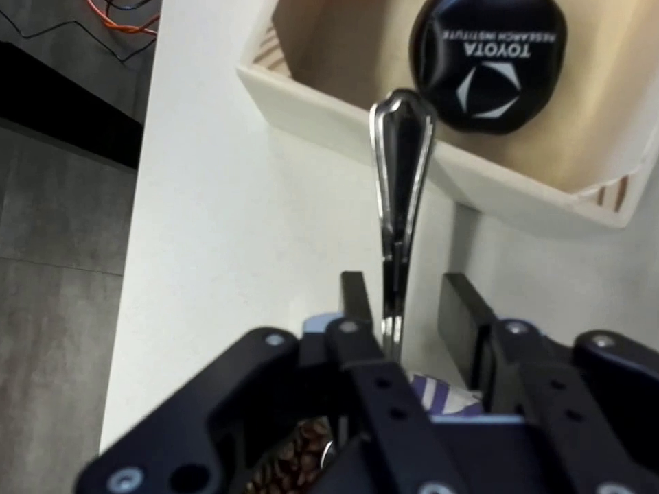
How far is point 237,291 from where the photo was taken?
22.4 cm

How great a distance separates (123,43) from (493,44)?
1126mm

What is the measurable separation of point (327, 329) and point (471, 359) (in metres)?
0.043

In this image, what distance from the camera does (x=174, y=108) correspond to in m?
0.227

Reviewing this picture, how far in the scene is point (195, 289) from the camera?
22.5 cm

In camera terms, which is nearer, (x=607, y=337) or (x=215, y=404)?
(x=215, y=404)

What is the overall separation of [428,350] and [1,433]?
1.260 metres

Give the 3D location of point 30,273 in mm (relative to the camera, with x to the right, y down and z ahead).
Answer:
(-680, 60, 1117)

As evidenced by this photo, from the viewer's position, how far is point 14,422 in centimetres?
112.0

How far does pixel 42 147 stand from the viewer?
1.113 m

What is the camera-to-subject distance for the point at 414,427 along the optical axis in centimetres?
8.5

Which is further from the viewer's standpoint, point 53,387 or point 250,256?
point 53,387

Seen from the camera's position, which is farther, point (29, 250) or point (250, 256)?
point (29, 250)

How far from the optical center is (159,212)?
0.226 meters

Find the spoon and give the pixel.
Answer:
[397,213]

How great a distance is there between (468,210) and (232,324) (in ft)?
0.378

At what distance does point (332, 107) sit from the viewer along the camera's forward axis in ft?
0.527

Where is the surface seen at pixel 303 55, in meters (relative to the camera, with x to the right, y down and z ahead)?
(-0.011, -0.082, 0.214)
